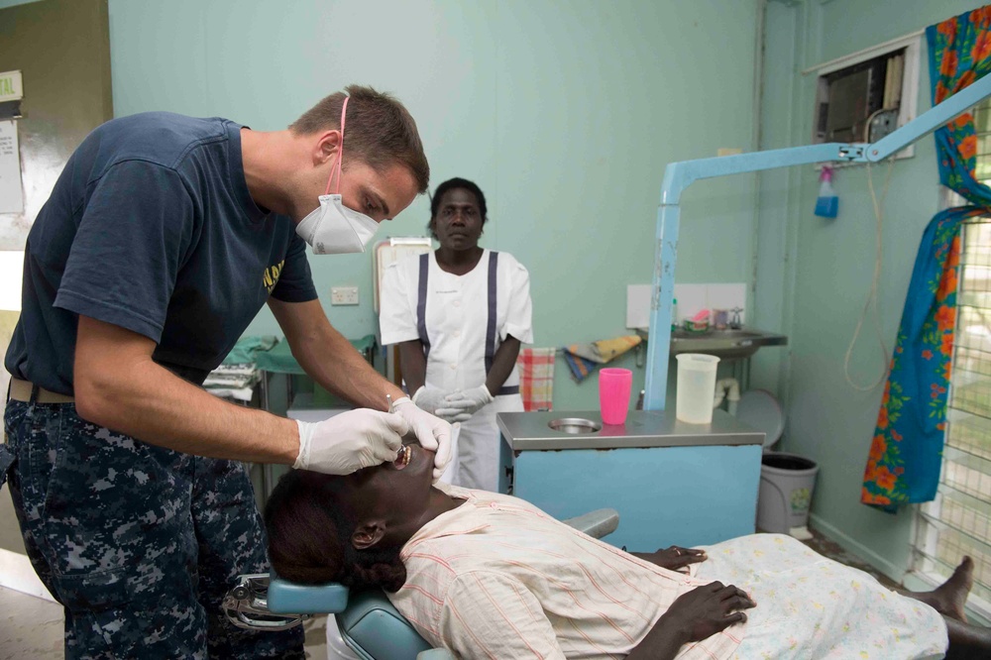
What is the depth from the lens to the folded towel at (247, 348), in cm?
277.4
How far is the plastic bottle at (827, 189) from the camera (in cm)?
302.1
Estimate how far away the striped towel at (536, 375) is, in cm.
329.9
